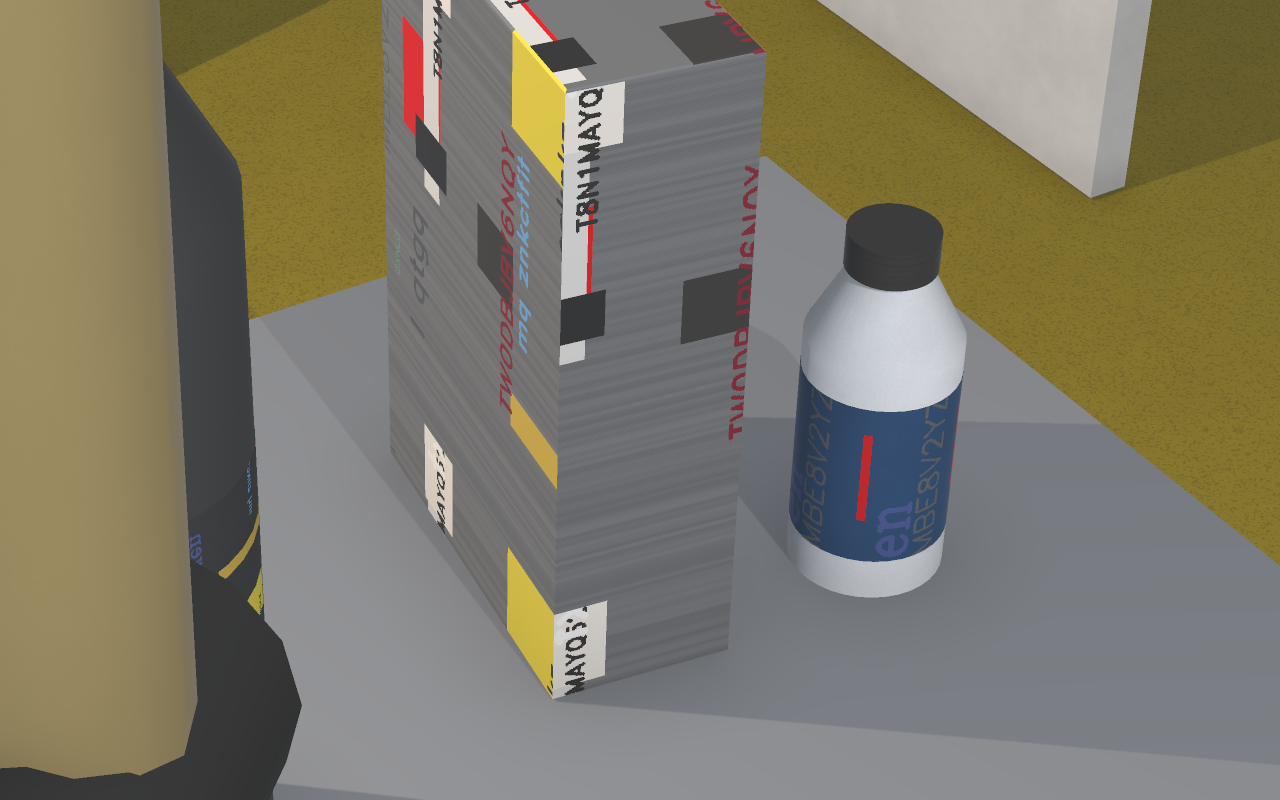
Is pixel (x=1140, y=253) or the box at (x=575, y=311) the nearer one?
(A) pixel (x=1140, y=253)
(B) the box at (x=575, y=311)

B

I'd like the distance from the camera to the bottle at (x=877, y=411).
(A) 1.364 m
(B) 0.956 m

B

Which has more distance from the camera: pixel (x=360, y=709) or pixel (x=759, y=357)?
(A) pixel (x=759, y=357)
(B) pixel (x=360, y=709)

A

I want to know how far pixel (x=1140, y=253) is from pixel (x=575, y=329).
(A) 5.651 m
(B) 1.485 m
(C) 0.761 m
(D) 2.897 m

B

In terms of distance from the camera, by what margin does pixel (x=964, y=304) exceed pixel (x=495, y=548)?
(A) 0.833 m
(B) 1.269 m

B

Give the depth of pixel (x=980, y=334) relative to the camera.
(A) 0.308 m
(B) 1.124 m
(C) 0.588 m
(D) 2.148 m

B

Need depth of pixel (x=575, y=329) from the camera.
(A) 1.619 m
(B) 0.874 m
(C) 3.001 m
(D) 5.561 m

B

How far does the box at (x=575, y=311) sit from the bottle at (x=877, y=411)?
(A) 0.129 m
(B) 0.066 m
(C) 0.250 m
(D) 0.487 m

A

